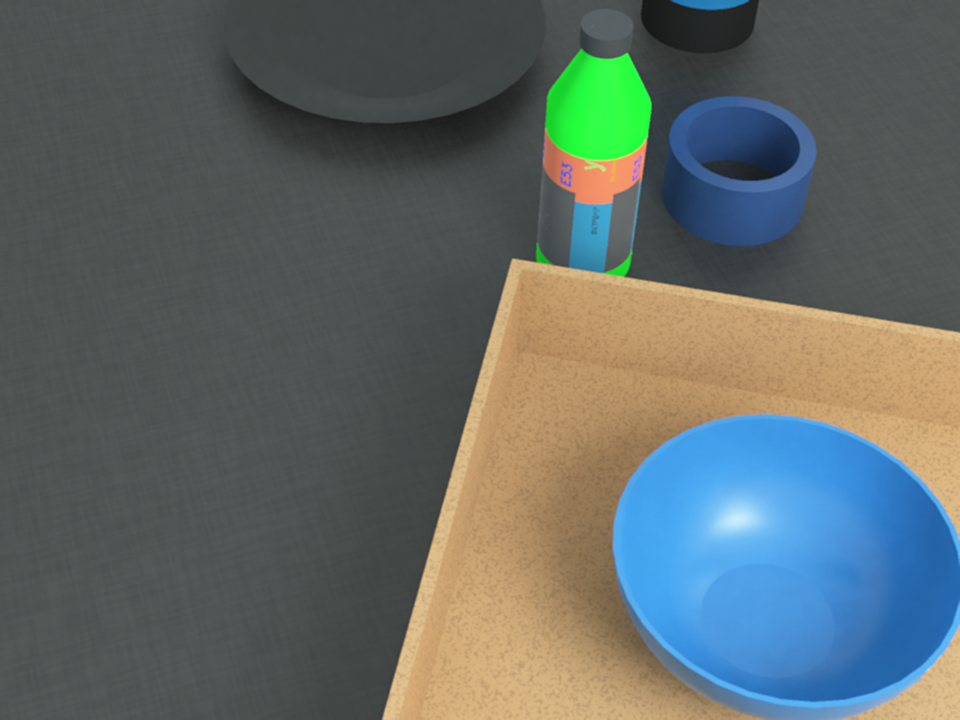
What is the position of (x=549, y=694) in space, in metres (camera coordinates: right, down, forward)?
(0.036, 0.173, 0.802)

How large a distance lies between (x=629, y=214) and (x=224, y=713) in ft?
1.285

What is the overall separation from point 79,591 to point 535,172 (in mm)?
431

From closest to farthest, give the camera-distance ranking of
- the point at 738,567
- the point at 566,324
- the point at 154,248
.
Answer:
the point at 738,567
the point at 566,324
the point at 154,248

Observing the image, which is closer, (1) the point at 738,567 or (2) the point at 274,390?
(1) the point at 738,567

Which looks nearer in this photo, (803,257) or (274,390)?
(274,390)

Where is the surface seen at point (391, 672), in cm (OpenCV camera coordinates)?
(-4.6, 16.4, 81.2)

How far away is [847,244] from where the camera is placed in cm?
103.5

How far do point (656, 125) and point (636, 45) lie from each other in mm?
94

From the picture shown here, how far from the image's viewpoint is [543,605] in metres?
0.838

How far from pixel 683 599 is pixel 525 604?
0.279ft

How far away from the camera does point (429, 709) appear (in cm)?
79.5

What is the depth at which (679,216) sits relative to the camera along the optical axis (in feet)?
3.411

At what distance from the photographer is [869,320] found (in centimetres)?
88.6

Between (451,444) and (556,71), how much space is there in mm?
362

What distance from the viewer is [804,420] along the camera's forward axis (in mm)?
839

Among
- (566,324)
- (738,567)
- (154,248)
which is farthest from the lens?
(154,248)

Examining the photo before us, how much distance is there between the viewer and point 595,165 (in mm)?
920

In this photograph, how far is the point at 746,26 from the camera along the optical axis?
3.833ft

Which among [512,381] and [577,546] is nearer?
[577,546]

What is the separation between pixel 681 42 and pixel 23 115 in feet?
1.592

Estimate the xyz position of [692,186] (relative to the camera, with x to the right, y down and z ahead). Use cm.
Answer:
(13.9, -11.3, 101.2)

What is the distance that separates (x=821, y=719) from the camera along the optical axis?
740 millimetres
